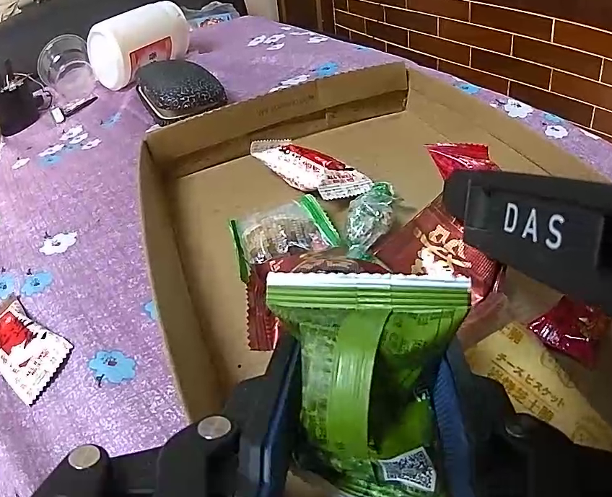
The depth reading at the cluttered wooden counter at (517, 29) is 75.0 centimeters.
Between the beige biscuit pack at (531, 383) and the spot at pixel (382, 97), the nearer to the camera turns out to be the beige biscuit pack at (531, 383).
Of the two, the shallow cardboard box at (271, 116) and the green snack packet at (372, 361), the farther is the shallow cardboard box.
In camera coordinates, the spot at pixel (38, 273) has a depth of 24.2 centimeters.
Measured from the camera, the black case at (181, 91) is 33.8 centimeters away.
